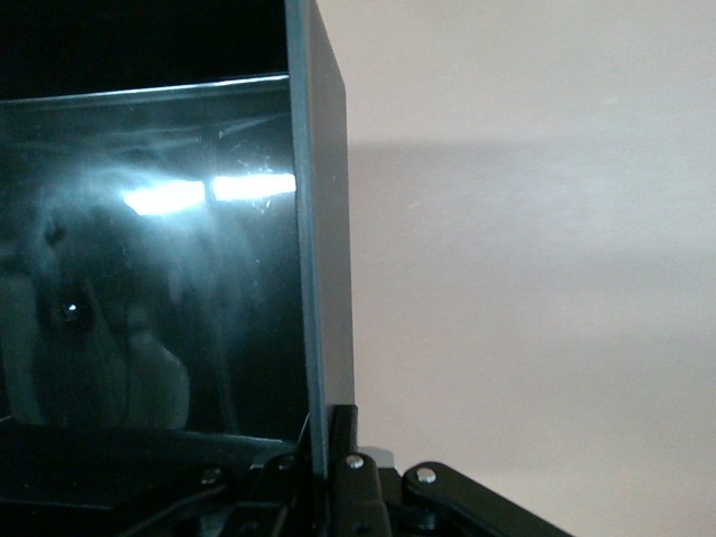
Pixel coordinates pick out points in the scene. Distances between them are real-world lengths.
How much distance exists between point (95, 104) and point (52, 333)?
0.119 m

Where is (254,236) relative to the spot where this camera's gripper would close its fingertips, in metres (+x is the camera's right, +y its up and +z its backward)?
(-0.039, 0.075, -0.039)

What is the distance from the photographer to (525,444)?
35.2 centimetres

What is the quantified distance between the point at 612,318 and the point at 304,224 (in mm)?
323

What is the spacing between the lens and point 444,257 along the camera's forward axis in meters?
0.345

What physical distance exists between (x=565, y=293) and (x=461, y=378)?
10.7 cm

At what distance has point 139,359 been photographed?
0.716 ft

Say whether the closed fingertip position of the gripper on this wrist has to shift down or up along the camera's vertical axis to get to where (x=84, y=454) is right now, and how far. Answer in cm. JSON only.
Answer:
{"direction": "down", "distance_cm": 3.2}

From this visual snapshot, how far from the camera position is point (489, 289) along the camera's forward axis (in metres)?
0.345

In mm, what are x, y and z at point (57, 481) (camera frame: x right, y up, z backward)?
(-143, -100, -203)

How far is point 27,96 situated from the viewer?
8.21 inches

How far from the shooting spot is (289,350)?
20.9cm

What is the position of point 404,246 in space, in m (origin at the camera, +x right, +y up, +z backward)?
(0.035, 0.019, -0.345)

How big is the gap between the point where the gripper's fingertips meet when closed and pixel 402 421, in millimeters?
207

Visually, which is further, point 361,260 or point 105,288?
point 361,260

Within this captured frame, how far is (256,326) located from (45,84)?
0.479ft

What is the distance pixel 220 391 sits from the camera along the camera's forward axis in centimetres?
21.4

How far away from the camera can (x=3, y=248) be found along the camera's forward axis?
223 mm

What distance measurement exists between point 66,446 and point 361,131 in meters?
0.279

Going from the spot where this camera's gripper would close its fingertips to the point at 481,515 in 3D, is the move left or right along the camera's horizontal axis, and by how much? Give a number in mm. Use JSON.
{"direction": "right", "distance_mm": 37}

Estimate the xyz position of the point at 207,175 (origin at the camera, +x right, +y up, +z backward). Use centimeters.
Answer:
(-7.1, 4.4, -20.0)

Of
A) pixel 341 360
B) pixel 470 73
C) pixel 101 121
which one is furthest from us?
pixel 470 73

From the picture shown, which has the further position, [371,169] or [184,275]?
[371,169]

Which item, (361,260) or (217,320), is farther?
(361,260)

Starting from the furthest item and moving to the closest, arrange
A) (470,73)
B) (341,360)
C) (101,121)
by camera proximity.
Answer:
(470,73)
(101,121)
(341,360)

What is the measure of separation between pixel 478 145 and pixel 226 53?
22.5cm

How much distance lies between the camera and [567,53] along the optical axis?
0.331 metres
